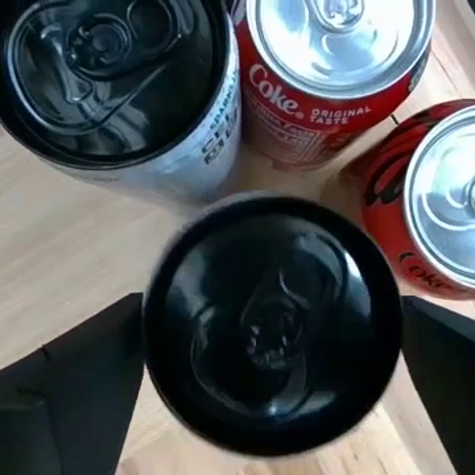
(1) Find the gripper-frame vertical offset from the pointing axis to the tall can near column 474, row 180.
A. 3 centimetres down
B. 3 centimetres up
Solution: B
(2) Relative to my fingertips, how far to the side is the tall can near column 474, row 180?
A. 6 centimetres right
B. 6 centimetres left
Solution: A
(3) If the end effector travels 4.5 centimetres straight along where it's pointed, does it stop short of the tall can near column 474, row 180?
A. No
B. Yes
Solution: A
(4) I need to know whether the black-topped can near column 275, row 312 is less than 3 centimetres from the hand's fingertips.
A. Yes
B. No
Solution: A
